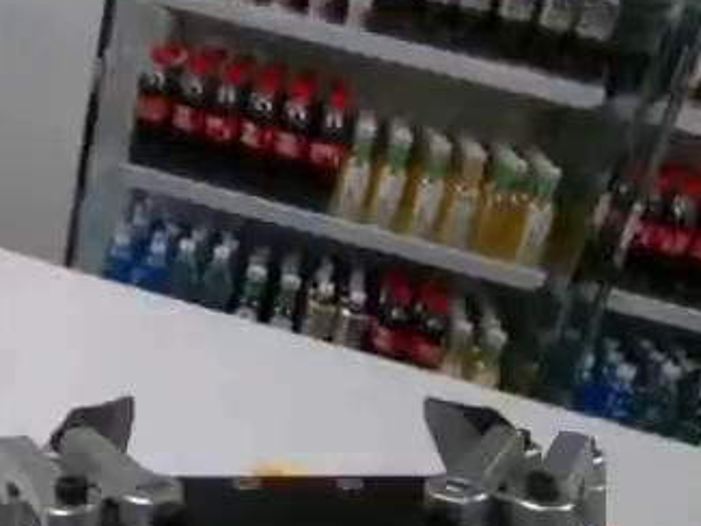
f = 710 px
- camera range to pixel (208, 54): 1.48 m
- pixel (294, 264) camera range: 1.56 m
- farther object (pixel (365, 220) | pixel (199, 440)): Pixel (365, 220)
